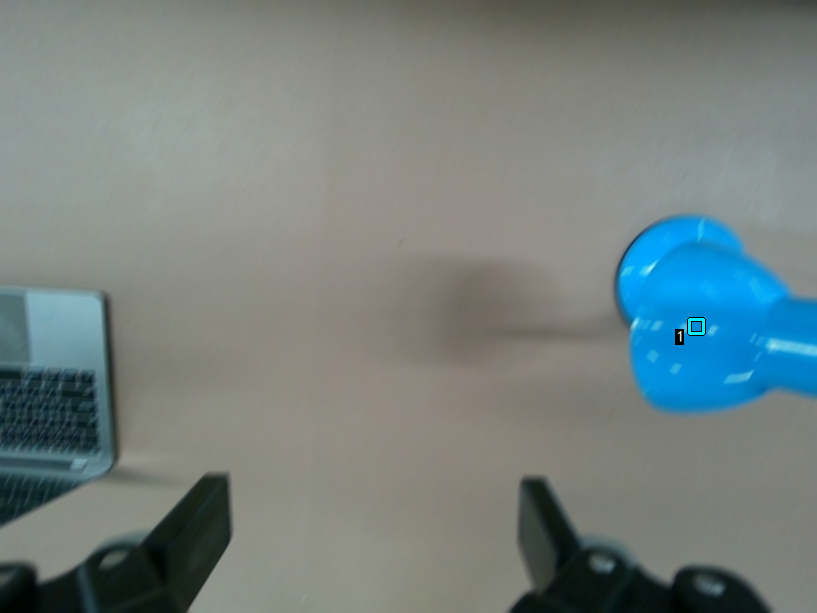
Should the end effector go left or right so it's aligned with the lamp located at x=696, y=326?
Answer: My answer: right.
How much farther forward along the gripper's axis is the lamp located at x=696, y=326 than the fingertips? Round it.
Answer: 15 cm forward.
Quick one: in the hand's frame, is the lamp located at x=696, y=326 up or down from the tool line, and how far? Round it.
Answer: Should be 3 cm up.
